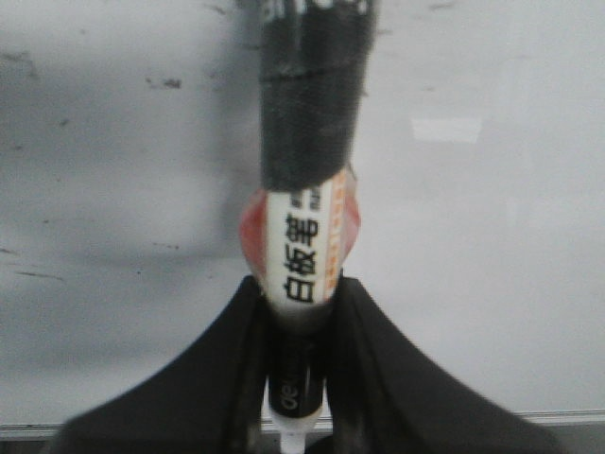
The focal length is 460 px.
The depth at the spot at pixel (570,261) is 6.7 in.
The depth at the spot at pixel (144,54) is 3.7 in.
The depth at the spot at pixel (57,85) is 3.9 in.
The depth at the spot at pixel (117,89) is 3.9 in.
The depth at the spot at pixel (225,122) is 4.3 in.
